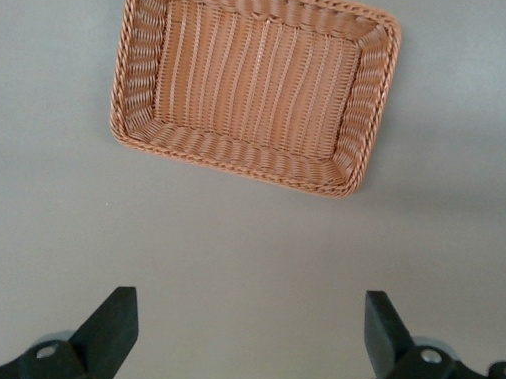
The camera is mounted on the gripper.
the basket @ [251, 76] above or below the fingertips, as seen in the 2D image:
above
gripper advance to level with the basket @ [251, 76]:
16 inches
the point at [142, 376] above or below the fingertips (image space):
below
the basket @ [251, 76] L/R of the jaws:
left
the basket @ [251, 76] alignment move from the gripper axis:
left: 1 inch, up: 6 inches
